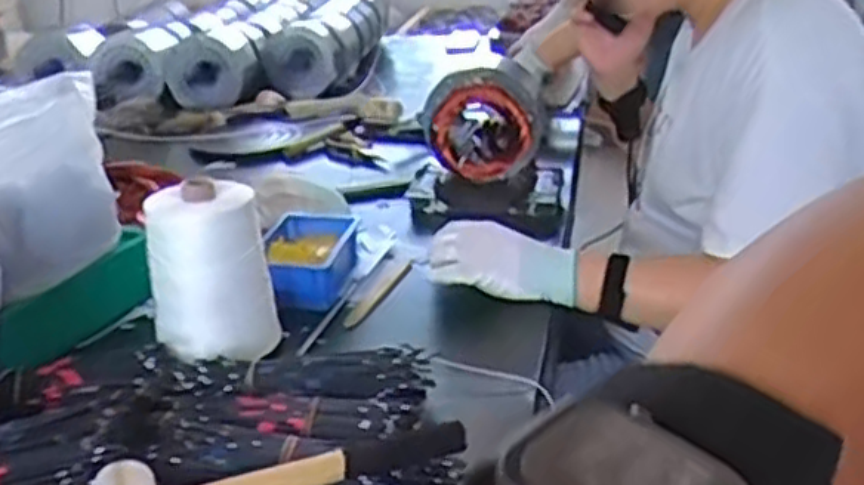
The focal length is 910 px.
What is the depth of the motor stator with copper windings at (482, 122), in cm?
119.6
